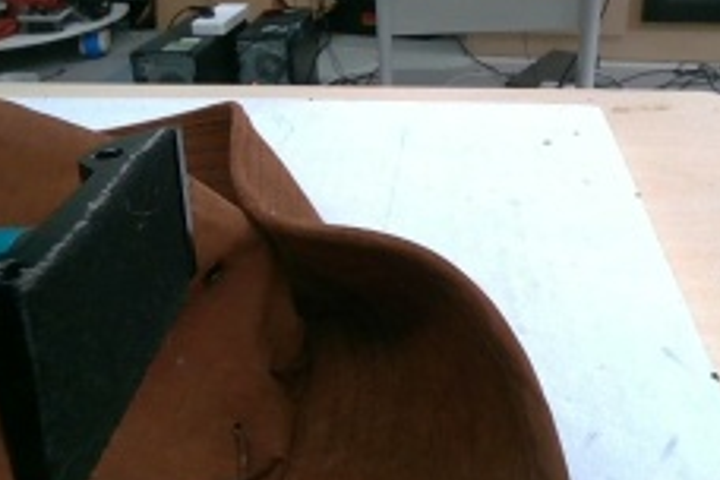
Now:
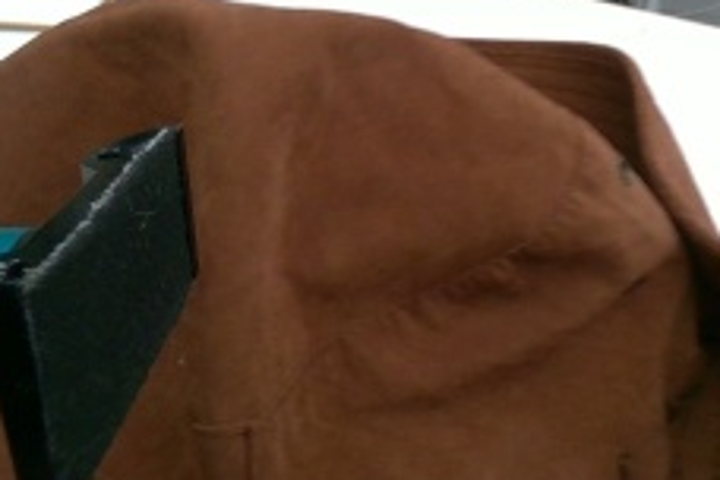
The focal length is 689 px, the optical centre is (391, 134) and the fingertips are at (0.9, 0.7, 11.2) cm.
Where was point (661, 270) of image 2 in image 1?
[236, 255]
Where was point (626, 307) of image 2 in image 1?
[210, 293]
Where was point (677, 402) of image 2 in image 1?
[288, 367]
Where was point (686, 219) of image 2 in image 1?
[258, 209]
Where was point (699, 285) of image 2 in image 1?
[285, 265]
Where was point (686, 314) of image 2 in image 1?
[278, 290]
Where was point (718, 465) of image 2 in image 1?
[335, 413]
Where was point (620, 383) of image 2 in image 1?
[222, 362]
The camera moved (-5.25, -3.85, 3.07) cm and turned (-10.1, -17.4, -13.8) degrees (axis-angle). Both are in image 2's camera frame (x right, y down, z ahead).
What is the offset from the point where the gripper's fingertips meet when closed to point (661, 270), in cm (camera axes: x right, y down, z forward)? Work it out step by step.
In image 1: (236, 255)
Lens distortion: small
With the camera's turn undone = (236, 255) rotated by (10.1, 17.4, 13.8) degrees = (438, 117)
Shift in x = 438 − 661 = -223 px
Pixels from centre = 438 − 391 = 47 px
Depth = (focal length × move right − pixels from centre × move ahead) / shift = (689 × (-5.25) − 47 × 3.07) / (-223) = (-3617.25 − 144.29) / (-223) = -3761.54 / (-223) = 16.9 cm
Right of the camera = (x − centre x) × depth / focal length = (661 − 391) × 16.9 / 689 = 6.6 cm
Down from the camera = (y − centre y) × depth / focal length = (270 − 134) × 16.9 / 689 = 3.3 cm
Offset = (right, down, depth) − fingertips = (6.6, 3.3, 16.9) − (0.9, 0.7, 11.2) = (5.7, 2.6, 5.7) cm
Would closing now pinch that exact spot? no
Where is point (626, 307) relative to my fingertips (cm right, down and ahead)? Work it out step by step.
In image 1: (210, 293)
Lens distortion: small
With the camera's turn undone = (210, 293) rotated by (10.1, 17.4, 13.8) degrees = (407, 145)
Shift in x = 407 − 626 = -219 px
Pixels from centre = 407 − 391 = 16 px
Depth = (focal length × move right − pixels from centre × move ahead) / shift = (689 × (-5.25) − 16 × 3.07) / (-219) = (-3617.25 − 49.12) / (-219) = -3666.37 / (-219) = 16.7 cm
Right of the camera = (x − centre x) × depth / focal length = (626 − 391) × 16.7 / 689 = 5.7 cm
Down from the camera = (y − centre y) × depth / focal length = (307 − 134) × 16.7 / 689 = 4.2 cm
Offset = (right, down, depth) − fingertips = (5.7, 4.2, 16.7) − (0.9, 0.7, 11.2) = (4.8, 3.5, 5.5) cm
Would closing now pinch that exact spot? no
